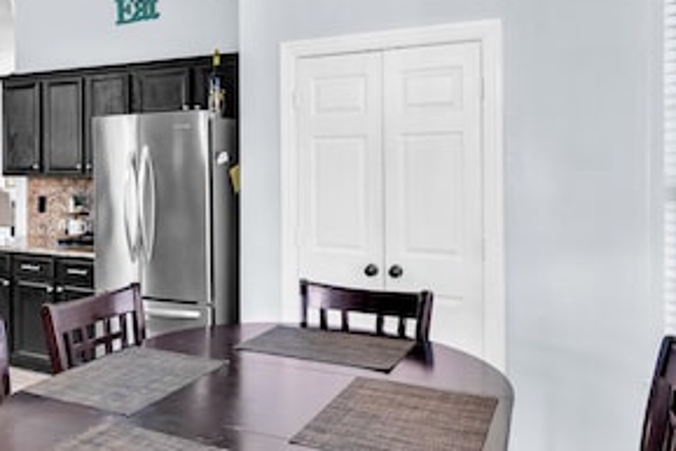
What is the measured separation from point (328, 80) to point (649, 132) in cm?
139

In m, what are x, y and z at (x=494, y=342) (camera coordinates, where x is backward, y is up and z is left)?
(-3.30, -0.51, -0.66)

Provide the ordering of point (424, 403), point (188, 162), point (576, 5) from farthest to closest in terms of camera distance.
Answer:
point (188, 162) → point (576, 5) → point (424, 403)

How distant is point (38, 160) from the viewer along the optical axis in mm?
4896

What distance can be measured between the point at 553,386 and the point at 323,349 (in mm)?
1459

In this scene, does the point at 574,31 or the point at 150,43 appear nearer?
the point at 574,31

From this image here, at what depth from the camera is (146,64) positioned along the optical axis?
4440 mm

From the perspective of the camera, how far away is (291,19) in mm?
3454

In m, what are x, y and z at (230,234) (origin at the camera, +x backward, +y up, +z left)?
(-3.94, -0.05, 0.65)

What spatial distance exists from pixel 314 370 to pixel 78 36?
388 cm

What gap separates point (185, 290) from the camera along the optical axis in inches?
152

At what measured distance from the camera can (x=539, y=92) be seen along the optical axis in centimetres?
317

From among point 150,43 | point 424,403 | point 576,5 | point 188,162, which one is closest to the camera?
point 424,403

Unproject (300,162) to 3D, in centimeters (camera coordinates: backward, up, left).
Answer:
(-349, 33, 21)

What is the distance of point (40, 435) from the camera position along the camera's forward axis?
4.76 ft

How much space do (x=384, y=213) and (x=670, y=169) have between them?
46.1 inches

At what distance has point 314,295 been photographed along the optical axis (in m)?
2.66

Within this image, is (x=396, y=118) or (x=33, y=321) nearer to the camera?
(x=396, y=118)

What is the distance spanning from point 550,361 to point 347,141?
1.33m

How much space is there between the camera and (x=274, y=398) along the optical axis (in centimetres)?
180

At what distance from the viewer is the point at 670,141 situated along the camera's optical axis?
10.2 ft

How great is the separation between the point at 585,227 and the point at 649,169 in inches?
13.5

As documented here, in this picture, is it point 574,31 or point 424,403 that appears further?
point 574,31
